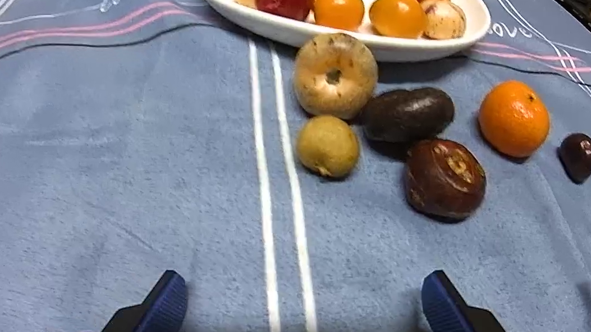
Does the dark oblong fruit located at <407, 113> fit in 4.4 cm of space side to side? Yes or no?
yes
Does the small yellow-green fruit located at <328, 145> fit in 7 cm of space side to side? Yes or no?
yes
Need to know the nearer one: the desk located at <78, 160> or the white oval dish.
the desk
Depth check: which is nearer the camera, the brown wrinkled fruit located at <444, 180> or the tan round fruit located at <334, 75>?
the brown wrinkled fruit
